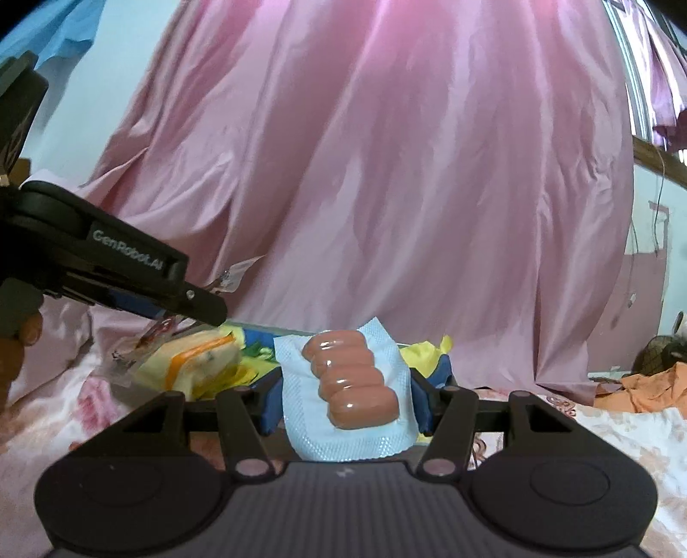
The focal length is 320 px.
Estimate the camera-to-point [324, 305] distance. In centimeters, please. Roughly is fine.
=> 52 centimeters
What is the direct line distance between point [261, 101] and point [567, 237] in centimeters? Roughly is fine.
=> 58 centimeters
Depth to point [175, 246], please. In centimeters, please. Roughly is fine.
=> 40 centimeters
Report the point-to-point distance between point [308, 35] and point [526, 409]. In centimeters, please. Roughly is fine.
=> 58 centimeters
